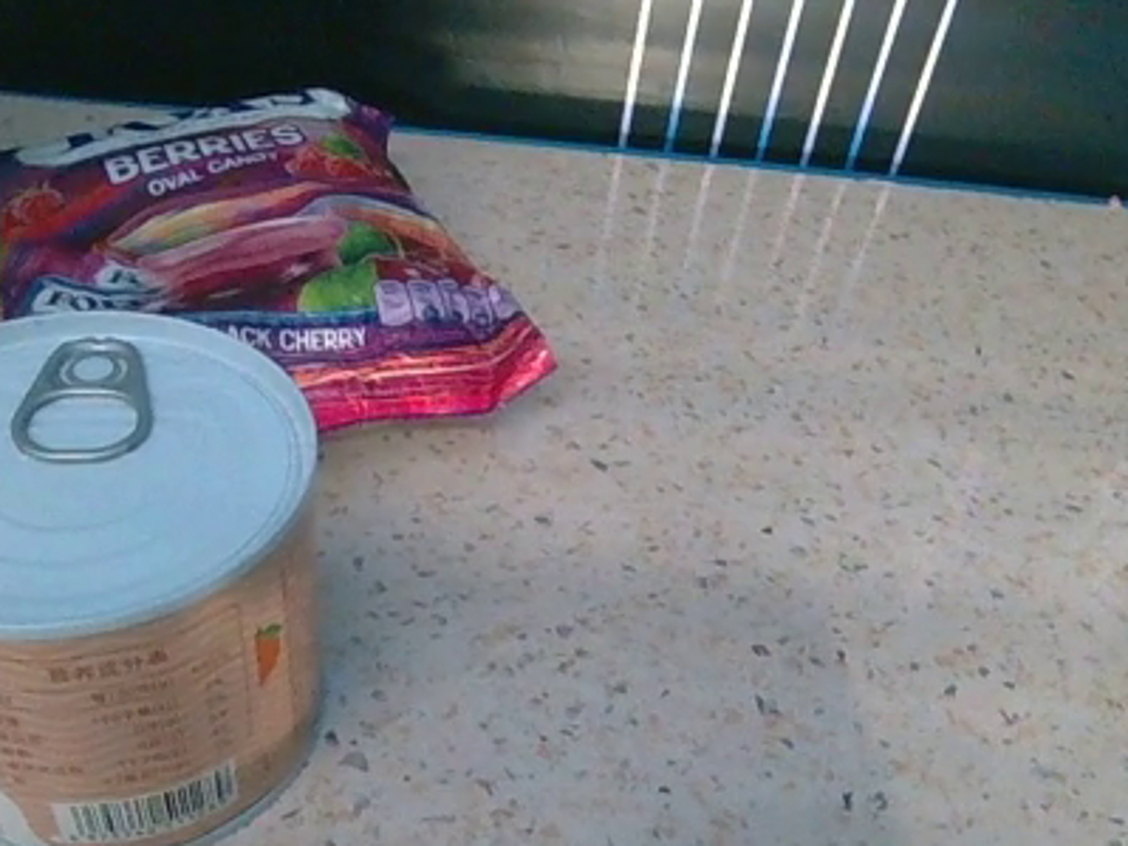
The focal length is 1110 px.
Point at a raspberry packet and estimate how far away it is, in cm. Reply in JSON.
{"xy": [258, 222], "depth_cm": 28.0}
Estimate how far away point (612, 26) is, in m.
0.408
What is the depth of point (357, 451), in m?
0.271
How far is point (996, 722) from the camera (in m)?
0.230
